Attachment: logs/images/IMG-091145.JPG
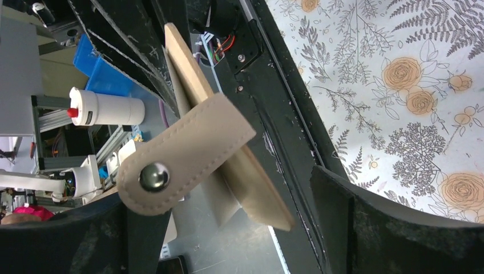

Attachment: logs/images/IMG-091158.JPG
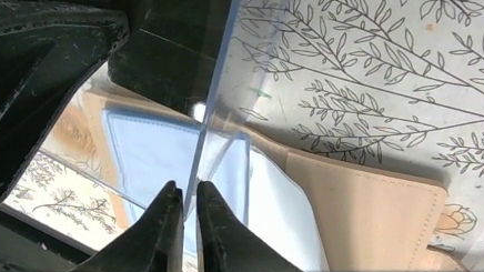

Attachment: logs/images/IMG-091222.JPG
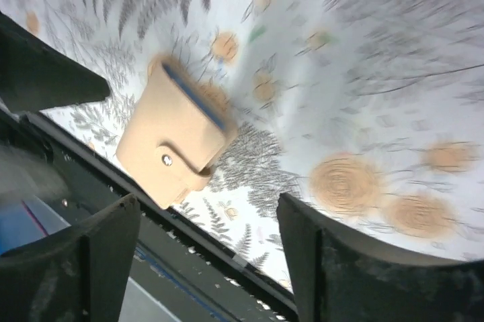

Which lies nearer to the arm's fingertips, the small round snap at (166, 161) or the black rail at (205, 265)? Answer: small round snap
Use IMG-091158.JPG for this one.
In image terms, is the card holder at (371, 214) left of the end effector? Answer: No.
